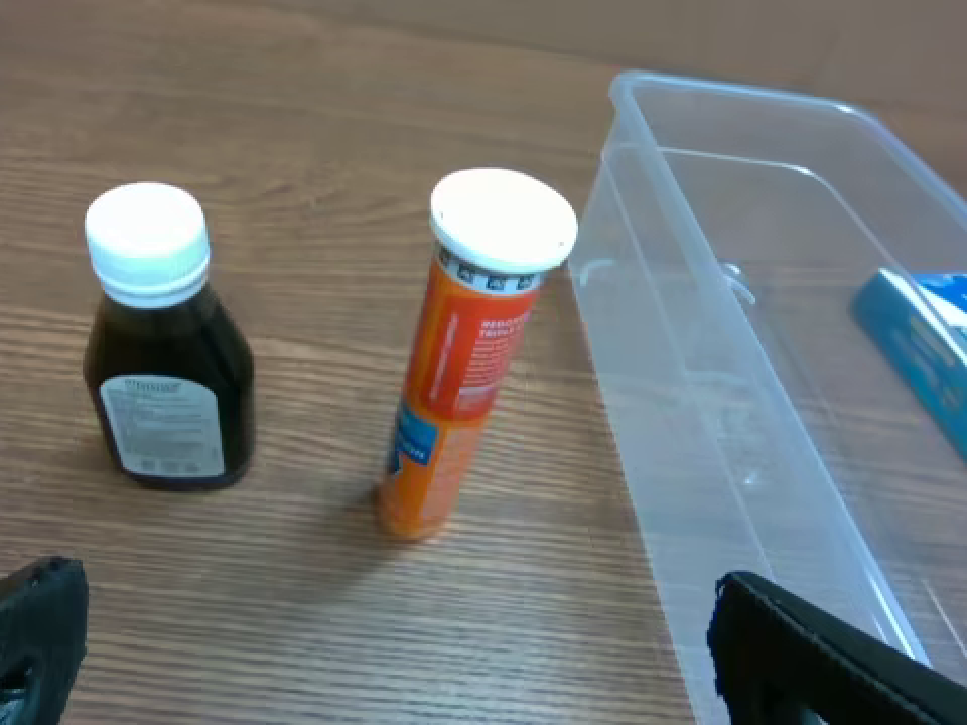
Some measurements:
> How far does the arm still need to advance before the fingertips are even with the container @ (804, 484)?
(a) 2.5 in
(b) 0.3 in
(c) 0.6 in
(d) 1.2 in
(a)
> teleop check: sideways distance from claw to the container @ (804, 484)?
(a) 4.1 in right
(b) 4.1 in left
(a)
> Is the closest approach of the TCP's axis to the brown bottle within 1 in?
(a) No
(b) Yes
(a)
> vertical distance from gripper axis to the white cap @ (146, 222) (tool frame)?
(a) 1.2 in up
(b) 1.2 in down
(a)
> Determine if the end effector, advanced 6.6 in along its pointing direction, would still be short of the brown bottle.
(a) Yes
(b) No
(b)
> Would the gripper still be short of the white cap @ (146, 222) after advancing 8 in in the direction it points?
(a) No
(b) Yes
(a)
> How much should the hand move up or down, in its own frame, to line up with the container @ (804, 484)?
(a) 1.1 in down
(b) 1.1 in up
(a)
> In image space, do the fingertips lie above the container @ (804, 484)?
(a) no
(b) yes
(a)
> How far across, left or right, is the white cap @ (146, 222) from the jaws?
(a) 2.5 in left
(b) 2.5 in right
(a)
